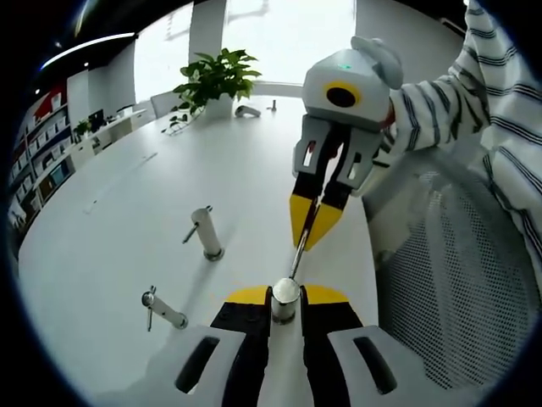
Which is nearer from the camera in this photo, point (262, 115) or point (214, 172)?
point (214, 172)

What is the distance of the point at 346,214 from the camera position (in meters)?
0.27

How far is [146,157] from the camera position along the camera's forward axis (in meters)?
0.42

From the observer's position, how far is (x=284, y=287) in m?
0.12

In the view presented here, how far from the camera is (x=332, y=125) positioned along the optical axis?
0.506 feet

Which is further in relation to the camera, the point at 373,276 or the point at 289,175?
the point at 289,175

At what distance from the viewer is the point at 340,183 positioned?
15.0 centimetres

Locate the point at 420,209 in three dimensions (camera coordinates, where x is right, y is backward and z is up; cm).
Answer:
(21.1, -21.7, -0.4)

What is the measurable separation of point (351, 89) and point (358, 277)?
0.641 ft

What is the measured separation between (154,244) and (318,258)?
8.84 inches

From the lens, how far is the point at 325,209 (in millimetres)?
150

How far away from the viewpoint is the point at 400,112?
0.17m

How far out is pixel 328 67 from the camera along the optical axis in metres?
0.10

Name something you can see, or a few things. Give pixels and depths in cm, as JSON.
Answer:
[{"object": "potted plant", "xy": [215, 76], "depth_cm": 59.2}, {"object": "cotter pin", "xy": [300, 249], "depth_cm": 15.8}]

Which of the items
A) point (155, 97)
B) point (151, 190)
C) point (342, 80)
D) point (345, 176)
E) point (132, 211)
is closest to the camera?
point (342, 80)

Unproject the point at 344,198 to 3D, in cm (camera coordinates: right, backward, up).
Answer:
(5.3, -14.8, 0.7)

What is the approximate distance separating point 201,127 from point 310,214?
677mm

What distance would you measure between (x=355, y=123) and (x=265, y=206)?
0.598 ft
